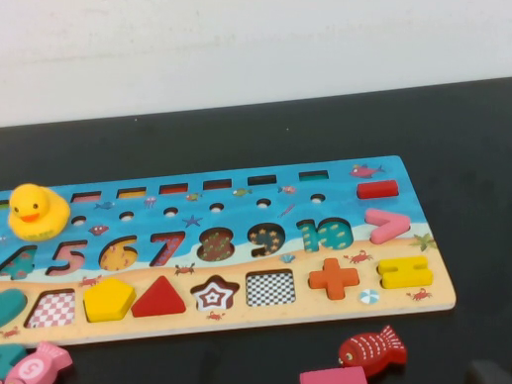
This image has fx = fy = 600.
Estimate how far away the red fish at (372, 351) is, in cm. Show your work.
Actual size ≈ 4.5 cm
Opposite edges: (341, 364), (401, 341)
Size in pixels = sqrt((401 - 341)^2 + (364 - 341)^2) = 64 px
Depth = focal length * actual size / size in pixels = 600 * 4.5 / 64 = 42.2 cm
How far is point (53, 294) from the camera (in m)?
0.465
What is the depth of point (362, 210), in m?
0.521
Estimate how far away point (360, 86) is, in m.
0.673
